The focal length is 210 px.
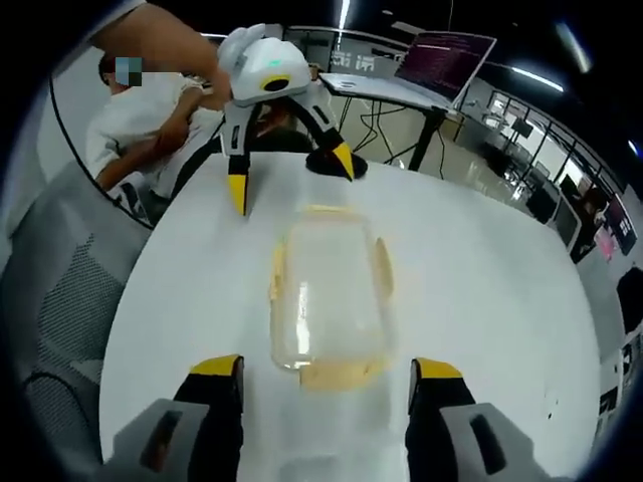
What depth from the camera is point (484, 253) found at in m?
0.267

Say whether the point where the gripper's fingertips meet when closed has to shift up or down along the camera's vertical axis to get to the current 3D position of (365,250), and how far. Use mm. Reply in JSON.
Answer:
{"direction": "up", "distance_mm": 63}

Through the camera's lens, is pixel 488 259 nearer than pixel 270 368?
No

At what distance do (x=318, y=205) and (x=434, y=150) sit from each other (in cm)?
304.7

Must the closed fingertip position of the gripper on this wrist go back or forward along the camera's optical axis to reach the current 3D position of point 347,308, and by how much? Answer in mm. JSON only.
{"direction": "forward", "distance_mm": 63}

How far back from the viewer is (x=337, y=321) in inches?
7.16

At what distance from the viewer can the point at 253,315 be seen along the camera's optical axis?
17.6cm

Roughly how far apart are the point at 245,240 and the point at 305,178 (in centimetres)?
14.8

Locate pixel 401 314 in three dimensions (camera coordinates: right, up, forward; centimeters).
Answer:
(7.7, -5.7, 19.3)

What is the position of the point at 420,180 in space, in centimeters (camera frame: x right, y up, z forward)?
(19.3, 15.2, 36.7)

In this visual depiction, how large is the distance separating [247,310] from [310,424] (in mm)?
112

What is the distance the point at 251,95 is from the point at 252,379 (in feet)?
0.829

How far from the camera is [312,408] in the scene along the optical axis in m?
0.134

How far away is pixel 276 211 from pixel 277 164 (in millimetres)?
127

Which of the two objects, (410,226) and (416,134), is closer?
(410,226)

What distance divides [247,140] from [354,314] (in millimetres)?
215

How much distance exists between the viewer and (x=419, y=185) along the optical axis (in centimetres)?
35.2

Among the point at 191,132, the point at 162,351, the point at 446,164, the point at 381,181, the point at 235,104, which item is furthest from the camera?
the point at 446,164

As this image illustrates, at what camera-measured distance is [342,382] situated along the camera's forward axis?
0.491 ft

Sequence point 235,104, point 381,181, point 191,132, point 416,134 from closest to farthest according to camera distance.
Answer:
point 235,104
point 381,181
point 191,132
point 416,134

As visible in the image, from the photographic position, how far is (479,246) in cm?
27.5

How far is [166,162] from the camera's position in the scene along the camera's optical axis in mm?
527

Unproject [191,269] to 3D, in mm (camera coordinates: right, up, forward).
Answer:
(-139, -13, 193)

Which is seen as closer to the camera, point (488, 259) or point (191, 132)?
point (488, 259)

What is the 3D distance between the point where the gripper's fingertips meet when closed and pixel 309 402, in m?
0.063

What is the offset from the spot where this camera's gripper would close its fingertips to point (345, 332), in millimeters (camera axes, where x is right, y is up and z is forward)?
(8, -11, 49)

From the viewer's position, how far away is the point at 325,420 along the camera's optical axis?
0.129m
